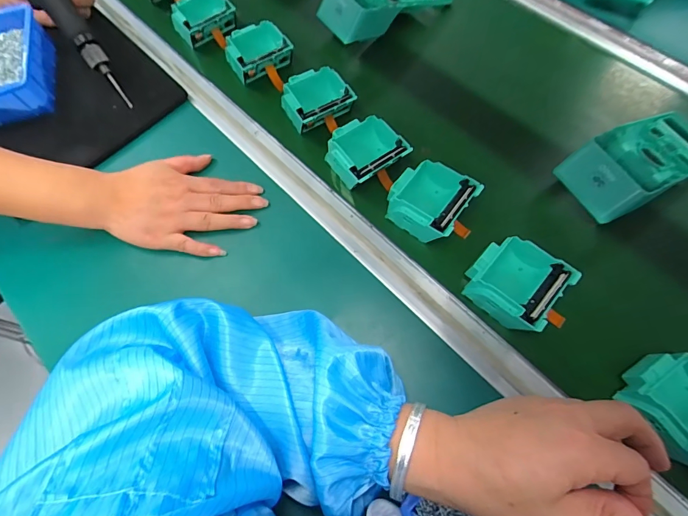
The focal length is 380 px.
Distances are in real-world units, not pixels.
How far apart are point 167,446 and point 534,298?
1.036 feet

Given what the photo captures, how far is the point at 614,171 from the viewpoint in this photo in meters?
0.374

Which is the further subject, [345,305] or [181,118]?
[181,118]

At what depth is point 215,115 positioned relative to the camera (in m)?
0.491

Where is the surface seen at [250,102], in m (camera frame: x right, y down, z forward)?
(-0.124, -0.206, 0.509)

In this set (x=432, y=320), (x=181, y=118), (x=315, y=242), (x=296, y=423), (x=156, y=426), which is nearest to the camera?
(x=156, y=426)

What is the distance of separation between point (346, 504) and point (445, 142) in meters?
0.411

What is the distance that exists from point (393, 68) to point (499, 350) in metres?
0.390

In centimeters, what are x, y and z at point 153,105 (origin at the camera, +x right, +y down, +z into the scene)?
(-24.4, -19.5, 49.2)

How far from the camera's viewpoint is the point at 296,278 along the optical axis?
411 mm

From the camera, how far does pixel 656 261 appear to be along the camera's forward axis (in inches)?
16.25

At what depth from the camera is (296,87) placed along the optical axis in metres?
0.463

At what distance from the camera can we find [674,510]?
31.2 centimetres

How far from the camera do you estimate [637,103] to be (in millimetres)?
479

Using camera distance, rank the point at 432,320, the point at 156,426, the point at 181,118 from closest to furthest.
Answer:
the point at 156,426
the point at 432,320
the point at 181,118

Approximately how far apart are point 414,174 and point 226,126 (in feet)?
0.807

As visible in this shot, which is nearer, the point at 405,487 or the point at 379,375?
the point at 405,487

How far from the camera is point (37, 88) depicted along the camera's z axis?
47.1 cm

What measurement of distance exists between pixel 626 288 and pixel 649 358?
6.19 inches

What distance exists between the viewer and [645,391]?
319 mm

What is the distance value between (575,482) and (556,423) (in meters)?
0.031

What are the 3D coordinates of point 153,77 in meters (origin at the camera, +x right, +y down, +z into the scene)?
(-0.249, -0.236, 0.502)
